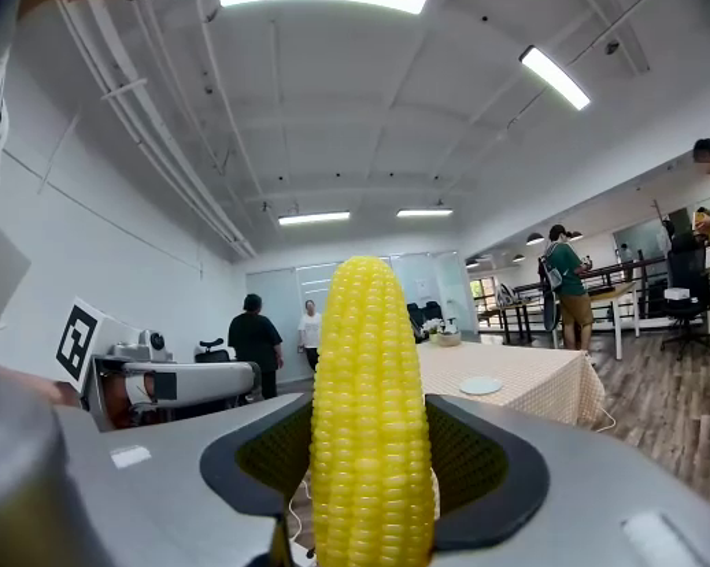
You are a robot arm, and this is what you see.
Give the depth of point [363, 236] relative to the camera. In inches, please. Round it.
about 186 in
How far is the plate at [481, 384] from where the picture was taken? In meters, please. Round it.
about 0.63 m
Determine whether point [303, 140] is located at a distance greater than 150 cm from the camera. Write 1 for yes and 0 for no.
1
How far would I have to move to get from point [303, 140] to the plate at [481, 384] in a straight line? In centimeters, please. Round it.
about 347 cm
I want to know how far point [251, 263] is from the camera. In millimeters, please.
about 4157 mm
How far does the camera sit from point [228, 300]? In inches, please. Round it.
about 139 in
